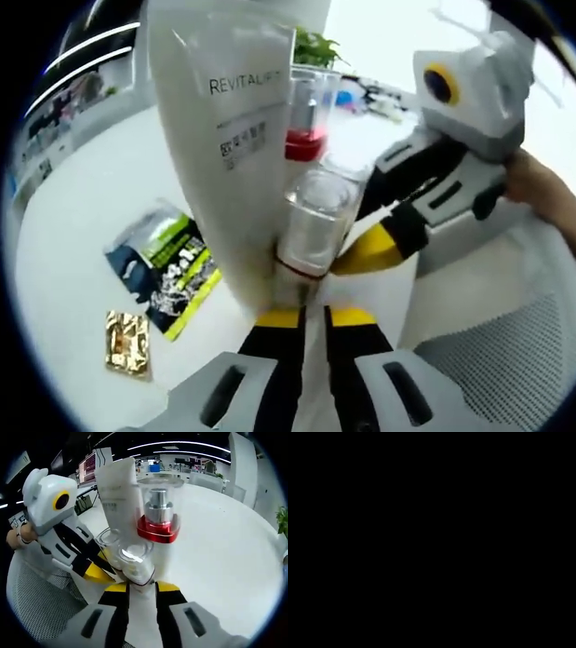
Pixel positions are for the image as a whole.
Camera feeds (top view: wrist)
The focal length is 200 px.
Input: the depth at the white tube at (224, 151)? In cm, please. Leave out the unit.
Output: 4.8
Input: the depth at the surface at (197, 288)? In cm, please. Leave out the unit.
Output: 15.9
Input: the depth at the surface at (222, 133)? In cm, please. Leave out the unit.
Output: 4.4
